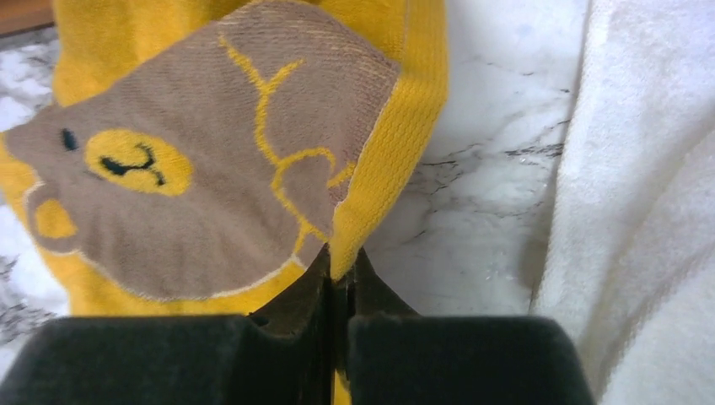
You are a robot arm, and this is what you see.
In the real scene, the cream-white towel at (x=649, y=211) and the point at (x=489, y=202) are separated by 5.1 cm, point to point.
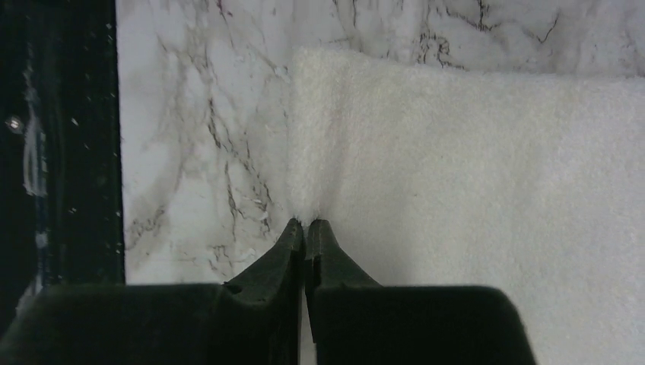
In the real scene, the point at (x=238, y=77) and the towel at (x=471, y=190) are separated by 14.5 cm, point to point.
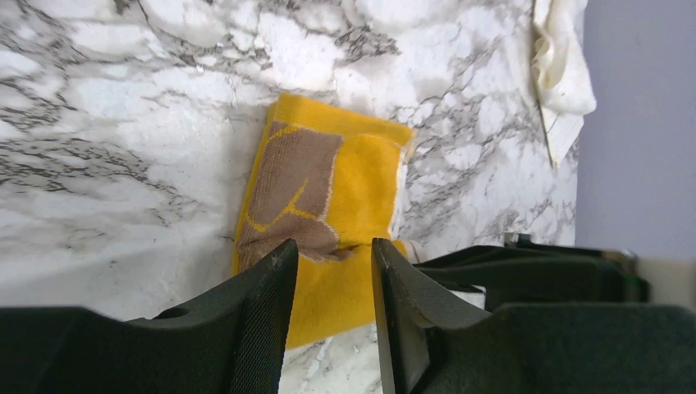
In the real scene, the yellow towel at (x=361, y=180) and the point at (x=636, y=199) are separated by 65.4 cm, point to point.
